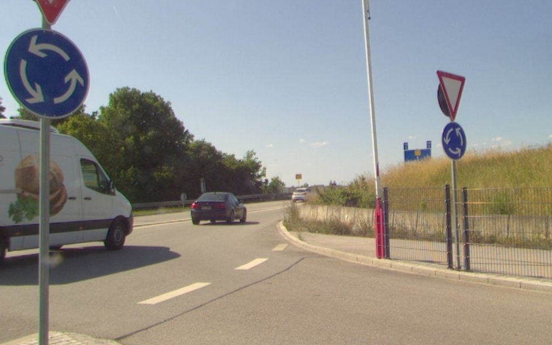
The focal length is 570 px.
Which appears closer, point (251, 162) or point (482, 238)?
point (482, 238)

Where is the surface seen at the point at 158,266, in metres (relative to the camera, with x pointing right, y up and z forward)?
(-2.12, -1.67, 10.75)

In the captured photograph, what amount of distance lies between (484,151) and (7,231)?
1923 centimetres

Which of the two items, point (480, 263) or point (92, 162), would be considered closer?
point (480, 263)

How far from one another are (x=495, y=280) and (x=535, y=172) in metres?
11.7

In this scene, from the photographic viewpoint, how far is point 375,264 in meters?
10.2

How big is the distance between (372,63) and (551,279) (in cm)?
503

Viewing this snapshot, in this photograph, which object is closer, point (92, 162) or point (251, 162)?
point (92, 162)

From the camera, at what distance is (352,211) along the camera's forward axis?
18.8m

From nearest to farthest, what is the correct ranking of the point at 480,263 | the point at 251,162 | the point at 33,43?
the point at 33,43 < the point at 480,263 < the point at 251,162

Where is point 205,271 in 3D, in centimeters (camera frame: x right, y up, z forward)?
(-118, -163, 995)

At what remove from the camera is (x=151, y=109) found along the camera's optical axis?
67375 mm

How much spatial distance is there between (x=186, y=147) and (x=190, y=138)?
1288mm

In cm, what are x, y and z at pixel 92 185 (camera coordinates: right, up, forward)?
(-409, -29, 1333)

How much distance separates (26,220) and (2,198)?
0.69 meters

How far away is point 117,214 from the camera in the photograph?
13977mm

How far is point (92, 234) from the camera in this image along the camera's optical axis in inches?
521

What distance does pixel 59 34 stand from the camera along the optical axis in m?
4.15

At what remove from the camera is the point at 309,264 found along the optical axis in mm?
10526

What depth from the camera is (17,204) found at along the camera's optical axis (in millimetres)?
11239

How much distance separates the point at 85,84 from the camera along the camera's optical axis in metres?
4.28

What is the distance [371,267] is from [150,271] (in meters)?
3.83

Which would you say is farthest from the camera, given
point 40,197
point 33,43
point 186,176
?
point 186,176
